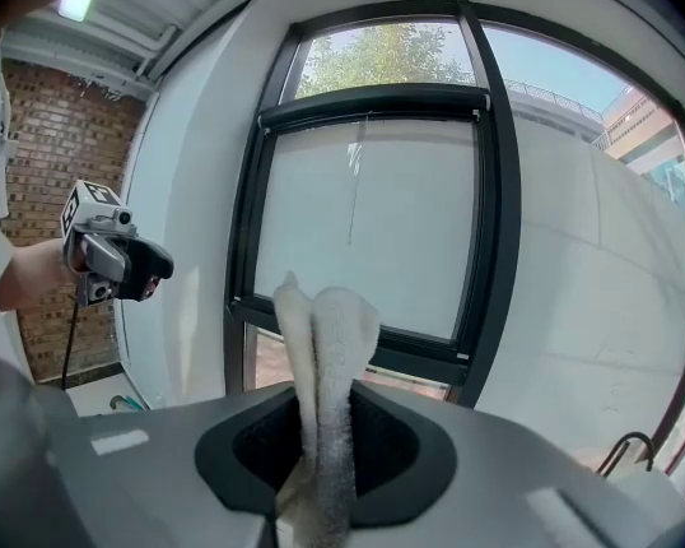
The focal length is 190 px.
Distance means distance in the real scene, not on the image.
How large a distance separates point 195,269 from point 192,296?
9.7 cm

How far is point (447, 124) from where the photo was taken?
0.388 m

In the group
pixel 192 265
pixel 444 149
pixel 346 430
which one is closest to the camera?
pixel 346 430

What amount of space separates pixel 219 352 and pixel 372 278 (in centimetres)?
69.5

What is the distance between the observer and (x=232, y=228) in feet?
2.219

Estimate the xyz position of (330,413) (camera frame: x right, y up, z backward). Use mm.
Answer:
(-6, -75, -88)

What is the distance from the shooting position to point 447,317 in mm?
459

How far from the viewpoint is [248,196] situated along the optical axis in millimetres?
654

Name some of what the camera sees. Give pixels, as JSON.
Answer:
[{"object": "cloth", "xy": [330, 337]}]

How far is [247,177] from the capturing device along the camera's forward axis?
2.112 ft

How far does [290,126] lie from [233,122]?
9.74 inches

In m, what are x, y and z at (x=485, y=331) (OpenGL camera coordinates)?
(0.315, -0.121, -0.356)

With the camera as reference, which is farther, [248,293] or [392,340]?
[248,293]

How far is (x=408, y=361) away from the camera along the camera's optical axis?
45.9 centimetres

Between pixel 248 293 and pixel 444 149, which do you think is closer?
pixel 444 149

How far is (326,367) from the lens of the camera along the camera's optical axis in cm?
9.5

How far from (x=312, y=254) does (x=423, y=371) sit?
0.482 meters

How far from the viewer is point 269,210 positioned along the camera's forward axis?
68.4cm
